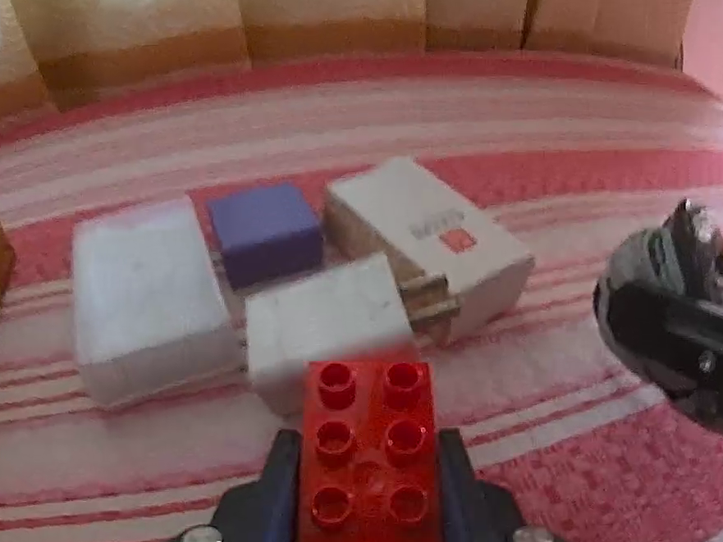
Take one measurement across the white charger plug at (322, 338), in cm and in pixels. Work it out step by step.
Physical size ≈ 4.7 cm
Opposite edges: (247, 366), (404, 309)
Apparent size = sqrt((404 - 247)^2 + (366 - 309)^2) = 167 px
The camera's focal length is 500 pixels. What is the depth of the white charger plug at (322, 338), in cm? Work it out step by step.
Distance = focal length * physical size / apparent size = 500 * 4.7 / 167 = 14.1 cm
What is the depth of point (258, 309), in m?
0.15
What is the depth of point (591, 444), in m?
0.14
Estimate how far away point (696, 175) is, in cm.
28.1
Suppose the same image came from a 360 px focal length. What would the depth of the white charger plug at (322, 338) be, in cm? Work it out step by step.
Distance = focal length * physical size / apparent size = 360 * 4.7 / 167 = 10.1 cm
